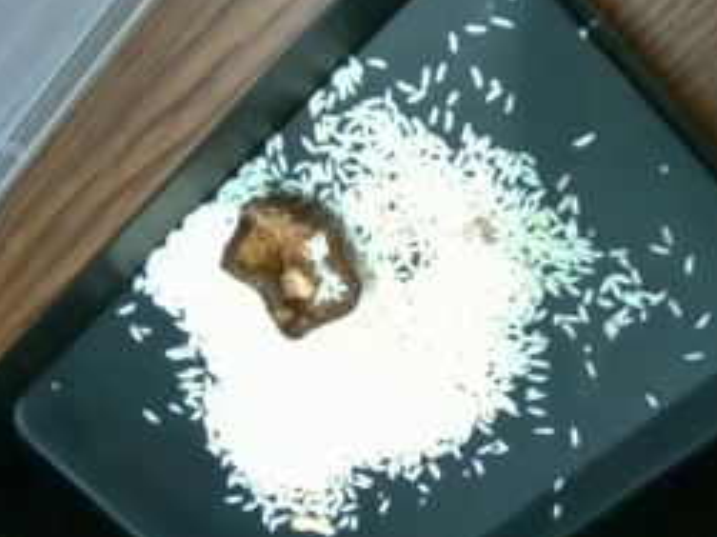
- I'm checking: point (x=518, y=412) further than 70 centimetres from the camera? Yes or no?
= no
